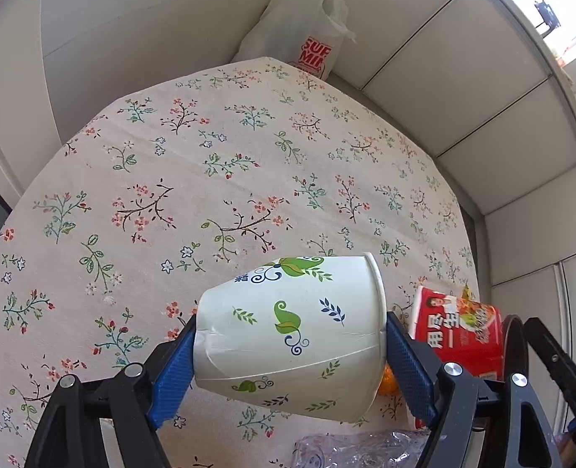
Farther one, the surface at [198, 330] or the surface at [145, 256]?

the surface at [145, 256]

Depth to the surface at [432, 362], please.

7.1 cm

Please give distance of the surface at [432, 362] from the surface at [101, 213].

22.3 cm

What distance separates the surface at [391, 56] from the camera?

66.0 cm

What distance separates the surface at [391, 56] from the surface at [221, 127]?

75.7 cm

